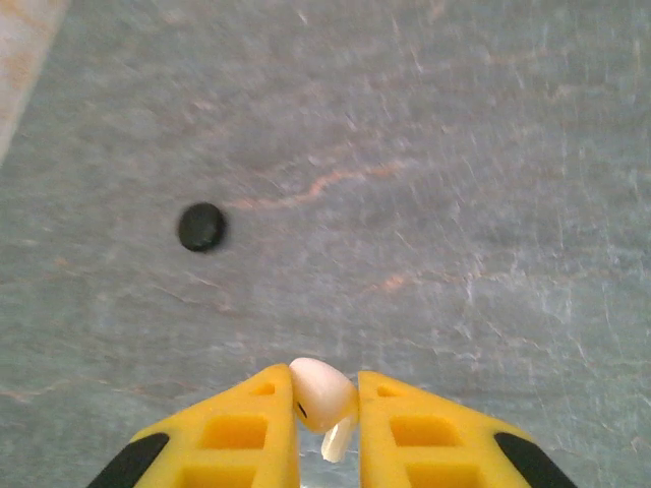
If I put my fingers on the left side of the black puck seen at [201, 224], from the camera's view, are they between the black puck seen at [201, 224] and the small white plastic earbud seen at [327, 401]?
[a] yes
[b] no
[b]
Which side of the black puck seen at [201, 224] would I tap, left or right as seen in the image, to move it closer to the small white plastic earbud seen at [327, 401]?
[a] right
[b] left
[b]
